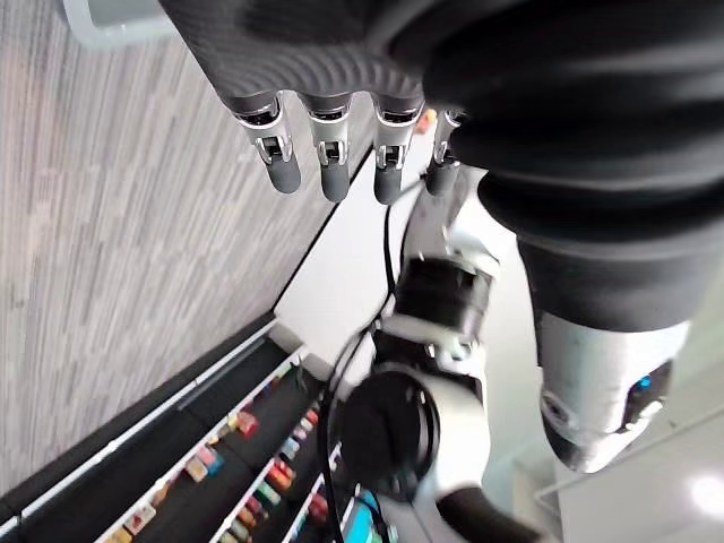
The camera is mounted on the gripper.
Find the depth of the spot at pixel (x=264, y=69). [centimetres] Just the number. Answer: 8.1
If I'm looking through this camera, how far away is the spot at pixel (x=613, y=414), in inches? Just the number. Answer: 5.6
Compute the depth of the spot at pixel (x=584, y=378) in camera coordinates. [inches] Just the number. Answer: 5.3
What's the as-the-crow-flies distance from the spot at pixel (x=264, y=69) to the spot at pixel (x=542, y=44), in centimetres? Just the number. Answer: 6.0
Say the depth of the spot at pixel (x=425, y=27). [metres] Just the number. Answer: 0.067
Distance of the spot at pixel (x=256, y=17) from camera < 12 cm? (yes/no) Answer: yes
